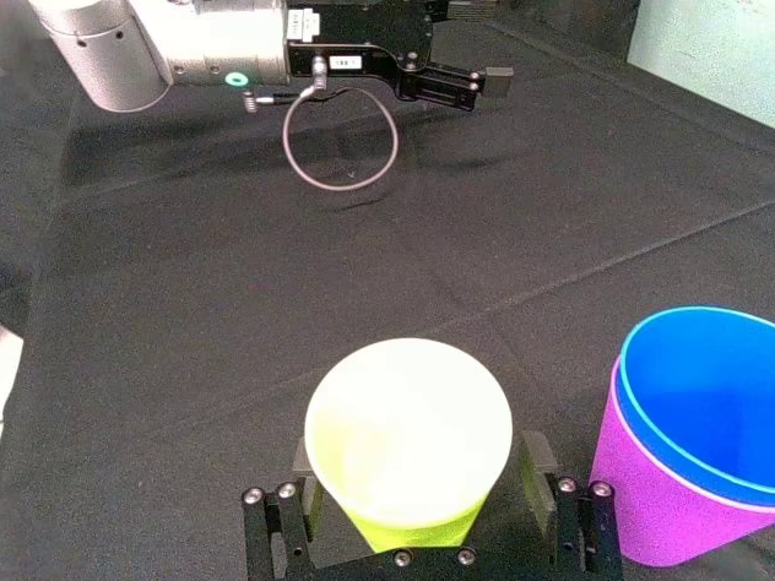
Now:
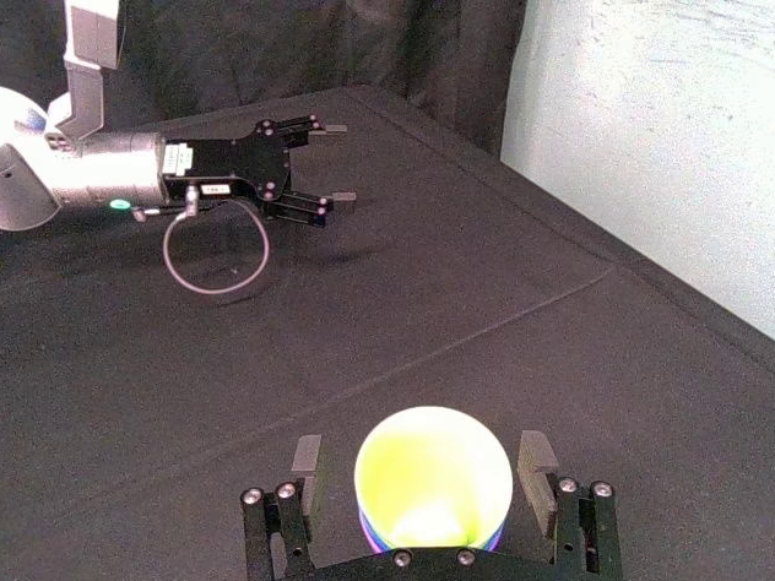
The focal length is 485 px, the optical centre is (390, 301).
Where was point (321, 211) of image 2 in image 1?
[473, 86]
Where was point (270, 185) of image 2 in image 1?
[412, 55]
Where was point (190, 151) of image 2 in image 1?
[317, 16]
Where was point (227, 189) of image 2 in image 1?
[358, 62]
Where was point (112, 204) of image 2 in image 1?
[228, 78]
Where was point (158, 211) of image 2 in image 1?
[273, 100]
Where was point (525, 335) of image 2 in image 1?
[716, 249]
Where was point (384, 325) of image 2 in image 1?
[535, 234]
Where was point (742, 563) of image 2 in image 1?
out of view
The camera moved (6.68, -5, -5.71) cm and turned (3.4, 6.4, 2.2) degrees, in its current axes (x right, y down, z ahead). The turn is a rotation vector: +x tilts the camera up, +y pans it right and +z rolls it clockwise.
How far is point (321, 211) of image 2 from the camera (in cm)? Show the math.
In image 1: (473, 86)
Lens distortion: small
Without the rotation = (473, 86) rotated by (-3.4, -6.4, -2.2) degrees = (409, 120)
Shift in y = 120 - 211 = -91 px
Pixels from centre = 120 - 301 = -181 px
Depth = (focal length × move down - pixels from centre × move ahead) / shift = (485 × (-5) - (-181) × (-5.71)) / (-91) = (-2425 - 1033.51) / (-91) = -3458.51 / (-91) = 38.0 cm
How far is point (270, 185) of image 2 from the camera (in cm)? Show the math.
In image 1: (412, 55)
Lens distortion: small
Without the rotation = (412, 55) rotated by (-3.4, -6.4, -2.2) degrees = (349, 90)
Shift in y = 90 - 185 = -95 px
Pixels from centre = 90 - 301 = -211 px
Depth = (focal length × move down - pixels from centre × move ahead) / shift = (485 × (-5) - (-211) × (-5.71)) / (-95) = (-2425 - 1204.81) / (-95) = -3629.81 / (-95) = 38.2 cm
